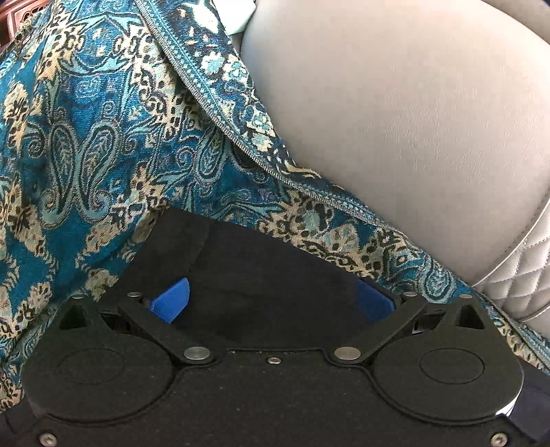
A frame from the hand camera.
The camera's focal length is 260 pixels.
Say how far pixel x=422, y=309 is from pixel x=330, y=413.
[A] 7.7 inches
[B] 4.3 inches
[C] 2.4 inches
C
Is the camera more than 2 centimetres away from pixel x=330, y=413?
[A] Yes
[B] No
A
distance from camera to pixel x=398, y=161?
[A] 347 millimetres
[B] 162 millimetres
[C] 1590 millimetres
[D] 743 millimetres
B
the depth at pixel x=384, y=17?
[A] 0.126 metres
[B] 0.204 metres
A
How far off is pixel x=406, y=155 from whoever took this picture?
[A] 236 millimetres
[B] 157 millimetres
B
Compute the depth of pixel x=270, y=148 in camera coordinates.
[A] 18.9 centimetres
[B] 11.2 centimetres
A
